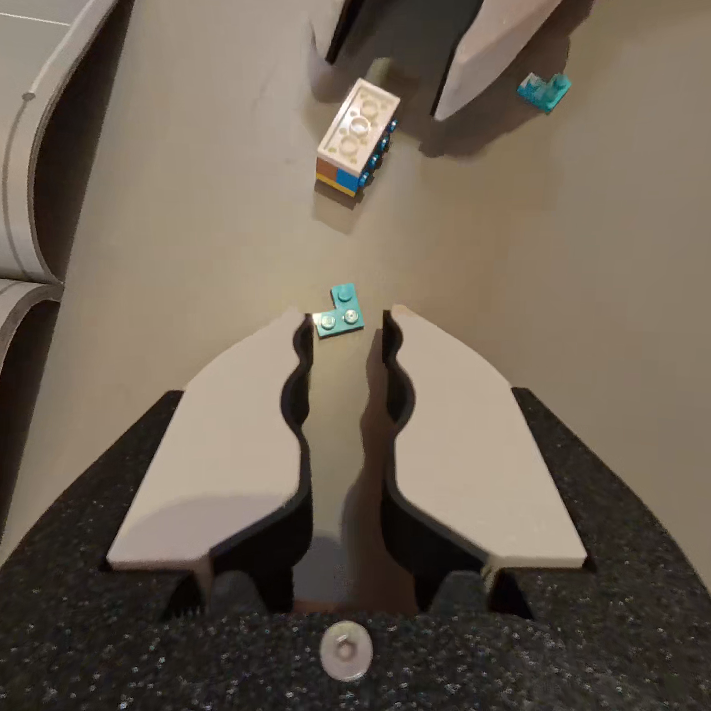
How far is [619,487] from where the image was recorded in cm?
7.4

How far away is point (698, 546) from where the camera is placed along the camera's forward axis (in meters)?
0.155

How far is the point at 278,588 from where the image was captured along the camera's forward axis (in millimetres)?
137

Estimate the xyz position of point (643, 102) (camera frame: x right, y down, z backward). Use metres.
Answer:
(0.120, -0.105, -0.186)

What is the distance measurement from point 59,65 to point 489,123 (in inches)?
5.86

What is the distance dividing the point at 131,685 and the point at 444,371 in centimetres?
7.5

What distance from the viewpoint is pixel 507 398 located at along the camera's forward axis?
92 mm

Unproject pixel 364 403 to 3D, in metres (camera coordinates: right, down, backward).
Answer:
(0.003, 0.016, -0.150)

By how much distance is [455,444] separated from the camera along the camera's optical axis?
82 millimetres

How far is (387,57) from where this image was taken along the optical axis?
6.89 inches

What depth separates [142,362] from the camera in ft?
0.472

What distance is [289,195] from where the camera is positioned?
0.160 m

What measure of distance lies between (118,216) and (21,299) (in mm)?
43

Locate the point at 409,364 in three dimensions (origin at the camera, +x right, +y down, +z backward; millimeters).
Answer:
(12, 2, -102)

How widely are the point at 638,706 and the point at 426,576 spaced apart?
3.3cm

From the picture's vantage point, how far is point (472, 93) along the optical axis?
0.150 metres
